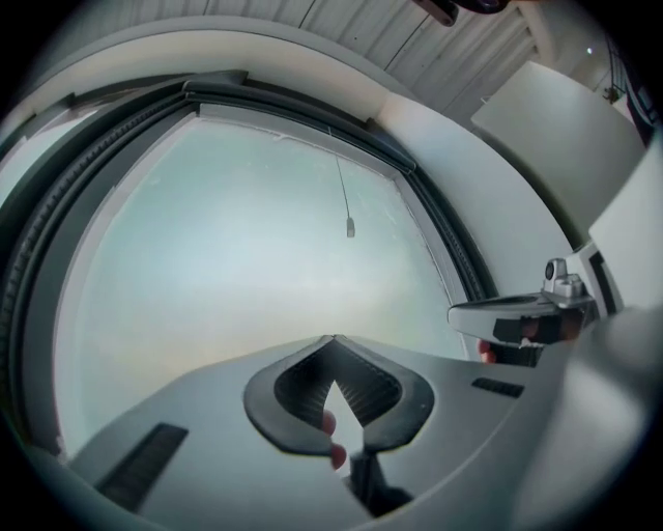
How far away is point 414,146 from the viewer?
61.0 centimetres

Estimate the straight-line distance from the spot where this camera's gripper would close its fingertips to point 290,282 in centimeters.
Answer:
11.4

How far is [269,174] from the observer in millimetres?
285

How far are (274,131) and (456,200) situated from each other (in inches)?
25.56

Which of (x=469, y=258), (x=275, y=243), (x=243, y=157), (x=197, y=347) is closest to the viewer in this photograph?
(x=197, y=347)

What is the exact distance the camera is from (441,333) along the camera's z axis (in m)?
0.294

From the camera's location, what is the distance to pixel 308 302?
0.199 m

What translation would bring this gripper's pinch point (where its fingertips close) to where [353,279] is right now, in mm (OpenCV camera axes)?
(27, -27, 143)

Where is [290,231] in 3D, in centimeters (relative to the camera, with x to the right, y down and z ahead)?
(-6.6, -5.0, 24.1)

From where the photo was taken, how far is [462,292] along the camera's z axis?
348 millimetres

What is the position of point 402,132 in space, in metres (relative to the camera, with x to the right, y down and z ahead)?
(0.389, -0.730, 0.679)

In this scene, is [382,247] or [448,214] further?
[448,214]

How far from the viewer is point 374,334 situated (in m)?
0.218

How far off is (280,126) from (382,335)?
0.593 m

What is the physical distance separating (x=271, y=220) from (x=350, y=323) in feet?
0.643

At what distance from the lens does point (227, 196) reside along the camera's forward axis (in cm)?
21.6

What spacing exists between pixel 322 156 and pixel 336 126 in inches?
4.04

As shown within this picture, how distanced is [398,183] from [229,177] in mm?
610

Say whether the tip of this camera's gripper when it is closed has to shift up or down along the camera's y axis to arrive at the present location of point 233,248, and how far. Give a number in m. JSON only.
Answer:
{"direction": "up", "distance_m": 0.073}

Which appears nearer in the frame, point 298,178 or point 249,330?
point 249,330

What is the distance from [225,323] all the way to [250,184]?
0.238m

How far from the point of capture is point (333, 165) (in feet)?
1.406

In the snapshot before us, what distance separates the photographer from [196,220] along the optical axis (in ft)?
0.573

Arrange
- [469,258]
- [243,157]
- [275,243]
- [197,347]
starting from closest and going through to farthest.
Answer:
[197,347]
[275,243]
[243,157]
[469,258]

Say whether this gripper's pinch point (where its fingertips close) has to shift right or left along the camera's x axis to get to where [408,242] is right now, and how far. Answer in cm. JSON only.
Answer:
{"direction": "right", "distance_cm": 20.3}

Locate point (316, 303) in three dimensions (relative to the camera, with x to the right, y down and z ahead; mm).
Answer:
(-21, 53, 203)

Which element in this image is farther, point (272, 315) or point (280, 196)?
point (280, 196)
